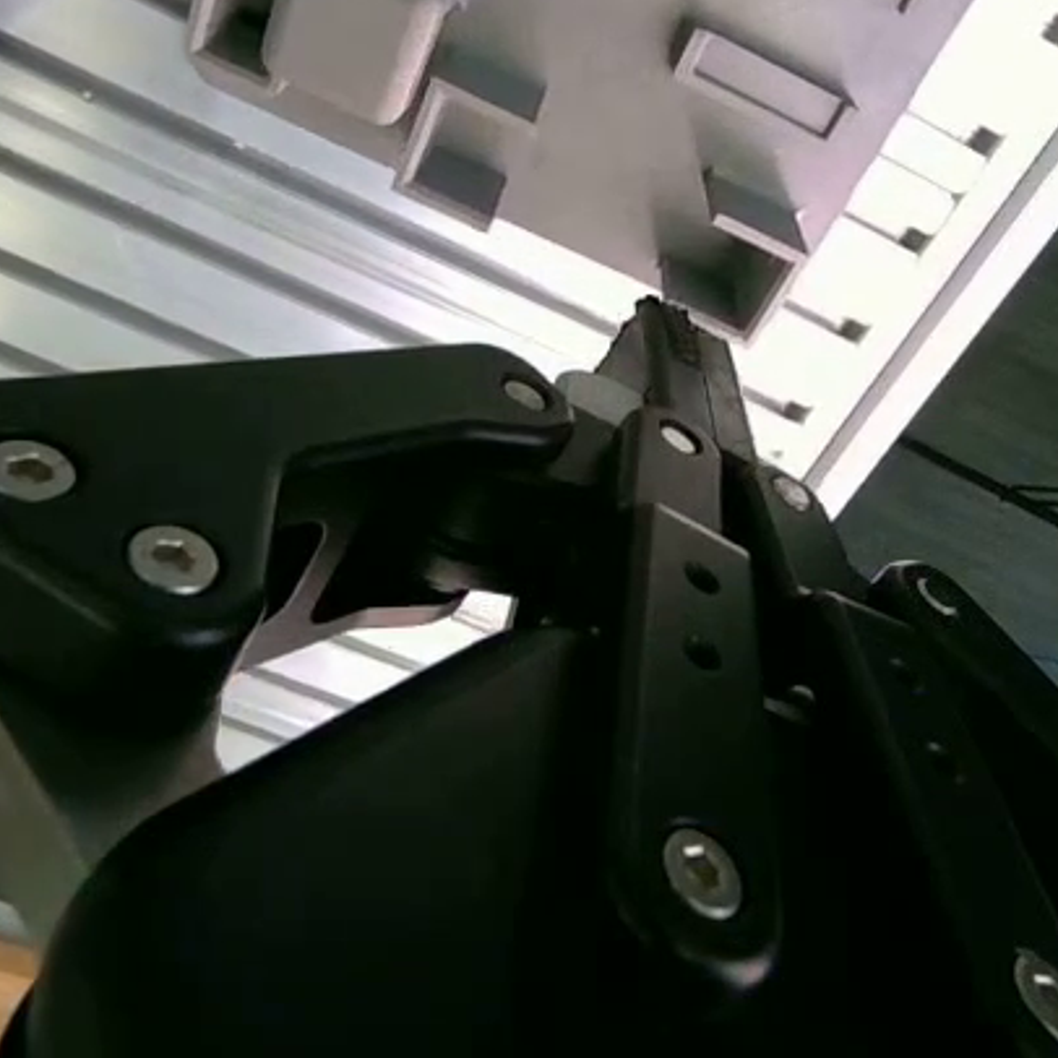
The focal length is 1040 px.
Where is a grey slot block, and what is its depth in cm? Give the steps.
Position in the image: (720, 69)
Opposite edges: (681, 51), (840, 124)
Apparent span = sqrt((840 - 681)**2 + (124 - 51)**2) = 175 px
Physical span ~ 5.6 cm
Distance from the camera = focal length * physical span / apparent span = 1040 * 5.6 / 175 = 33.3 cm
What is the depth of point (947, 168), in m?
0.35
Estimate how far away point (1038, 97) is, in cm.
33.7
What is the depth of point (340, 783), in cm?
6.8
